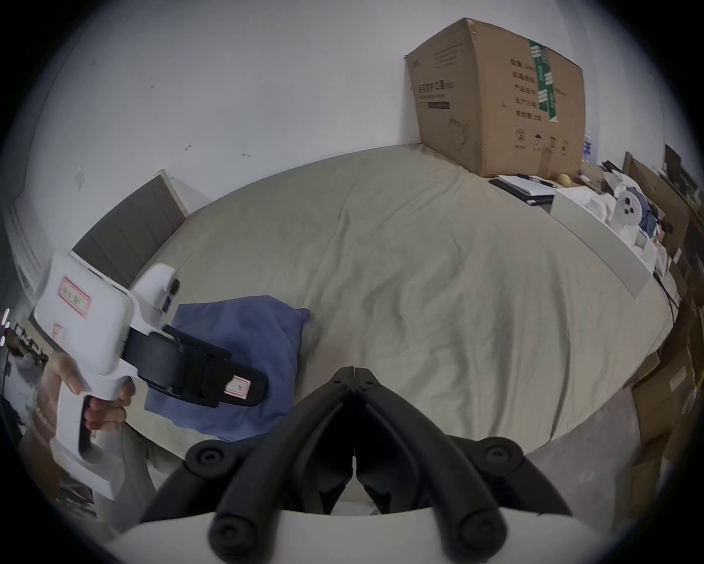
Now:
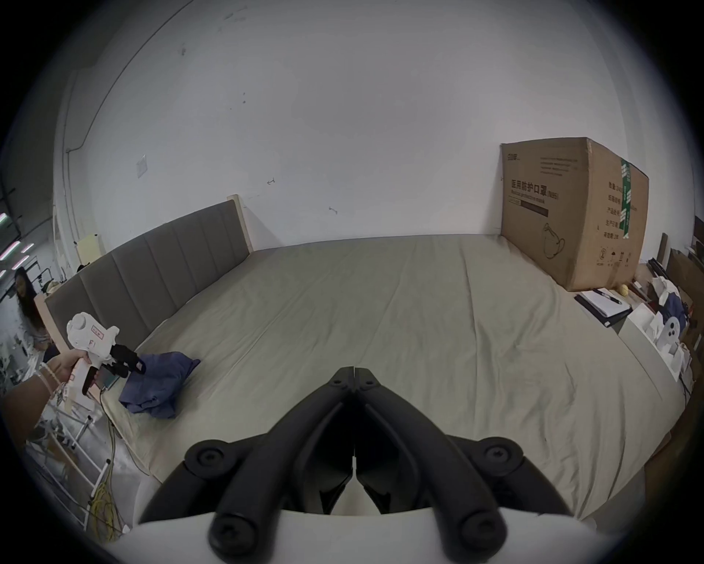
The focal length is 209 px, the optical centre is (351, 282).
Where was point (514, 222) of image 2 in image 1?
[428, 127]
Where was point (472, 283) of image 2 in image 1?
[360, 181]
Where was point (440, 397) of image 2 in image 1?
[283, 277]
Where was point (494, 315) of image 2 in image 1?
[370, 201]
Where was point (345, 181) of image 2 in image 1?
[251, 125]
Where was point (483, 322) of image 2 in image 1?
[354, 209]
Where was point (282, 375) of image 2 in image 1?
[182, 293]
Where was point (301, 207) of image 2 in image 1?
[219, 161]
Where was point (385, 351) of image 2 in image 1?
[253, 252]
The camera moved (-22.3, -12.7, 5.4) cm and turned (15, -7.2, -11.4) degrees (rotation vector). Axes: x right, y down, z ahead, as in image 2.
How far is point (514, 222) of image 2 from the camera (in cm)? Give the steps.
Same point in image 1: (428, 127)
Lens distortion: too large to triangulate
Depth by eye ≈ 79.5 cm
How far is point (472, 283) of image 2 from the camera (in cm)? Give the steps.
Same point in image 1: (360, 181)
Lens distortion: too large to triangulate
Depth by eye ≈ 57.1 cm
